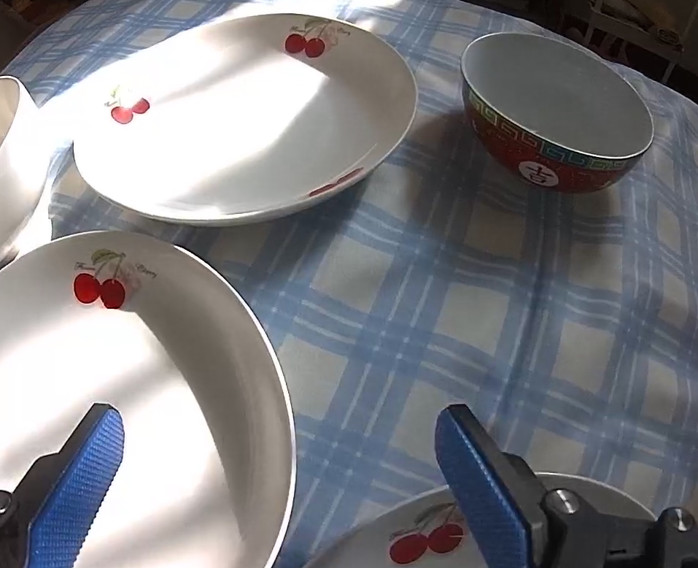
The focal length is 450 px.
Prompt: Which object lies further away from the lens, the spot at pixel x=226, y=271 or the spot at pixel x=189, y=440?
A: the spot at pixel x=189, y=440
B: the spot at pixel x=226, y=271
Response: B

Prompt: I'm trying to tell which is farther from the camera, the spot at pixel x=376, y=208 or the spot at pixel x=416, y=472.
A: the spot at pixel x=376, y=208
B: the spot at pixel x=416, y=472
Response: A

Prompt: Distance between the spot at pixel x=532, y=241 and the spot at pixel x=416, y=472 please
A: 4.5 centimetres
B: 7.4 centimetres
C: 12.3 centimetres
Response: C

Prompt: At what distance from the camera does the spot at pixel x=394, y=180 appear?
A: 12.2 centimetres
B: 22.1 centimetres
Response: B

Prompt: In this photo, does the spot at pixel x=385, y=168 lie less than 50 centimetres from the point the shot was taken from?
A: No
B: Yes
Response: B

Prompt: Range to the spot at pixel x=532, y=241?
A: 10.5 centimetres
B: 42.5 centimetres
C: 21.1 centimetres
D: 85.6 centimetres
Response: C

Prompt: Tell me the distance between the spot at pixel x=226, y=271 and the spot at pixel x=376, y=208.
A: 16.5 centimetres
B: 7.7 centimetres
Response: B

